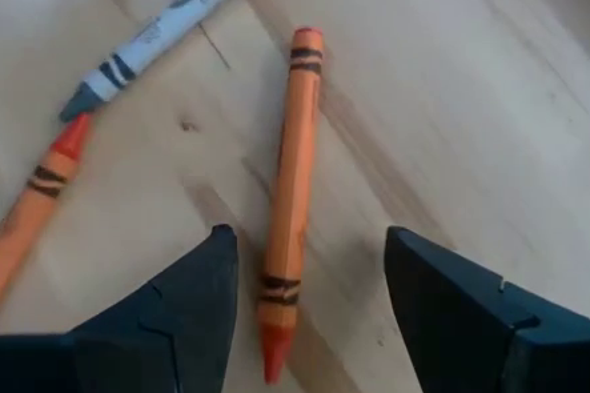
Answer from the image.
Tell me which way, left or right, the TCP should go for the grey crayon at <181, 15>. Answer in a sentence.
From the hand's current position, the grey crayon at <181, 15> is to the left.
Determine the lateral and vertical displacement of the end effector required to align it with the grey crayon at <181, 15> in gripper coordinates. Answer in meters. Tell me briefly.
You'd move 0.038 m left and 0.054 m up.
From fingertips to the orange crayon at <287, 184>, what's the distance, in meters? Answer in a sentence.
Measured at the fingertips, my distance to the orange crayon at <287, 184> is 0.017 m.
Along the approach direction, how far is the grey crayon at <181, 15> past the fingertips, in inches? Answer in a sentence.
The fingertips would draw even with the grey crayon at <181, 15> after a forward move of 1.4 in.
